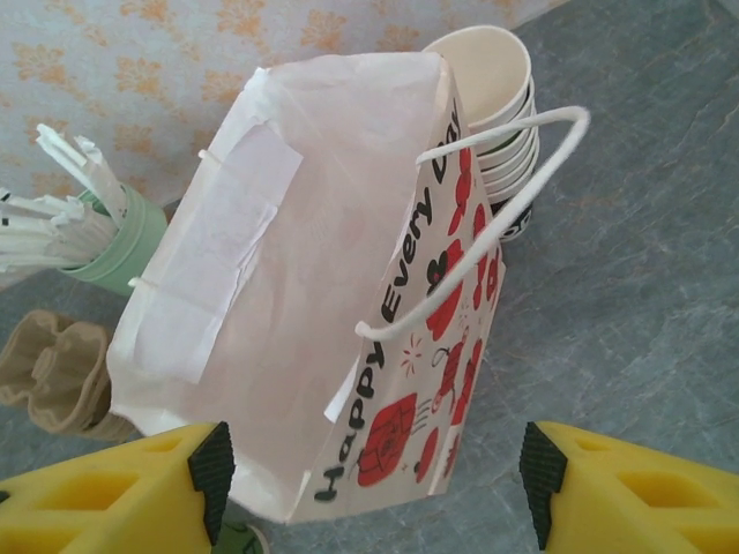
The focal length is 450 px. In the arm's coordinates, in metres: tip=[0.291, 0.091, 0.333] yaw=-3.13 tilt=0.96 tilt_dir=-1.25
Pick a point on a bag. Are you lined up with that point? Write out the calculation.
Bag: at (346, 290)
Spot straight below the gripper: (532, 473)
Gap right in the image ≈ -0.122 m
Gap up in the image ≈ 0.143 m
Image right, in the arm's axes = (cos(yaw), sin(yaw)) = (cos(-3.13), sin(-3.13)) = (-1.000, -0.012)
Image up, in the arm's axes = (-sin(yaw), cos(yaw)) = (0.012, -1.000)
Move = gap right · image right + gap up · image up = -0.122 · (-1.000, -0.012) + 0.143 · (0.012, -1.000) = (0.124, -0.142) m
Target = tip + move = (0.291, 0.091) + (0.124, -0.142) = (0.415, -0.051) m
Length of the move = √(0.124² + (-0.142)²) = 0.189 m
Lined up (within 0.02 m)? 0.189 ≥ 0.02, so no
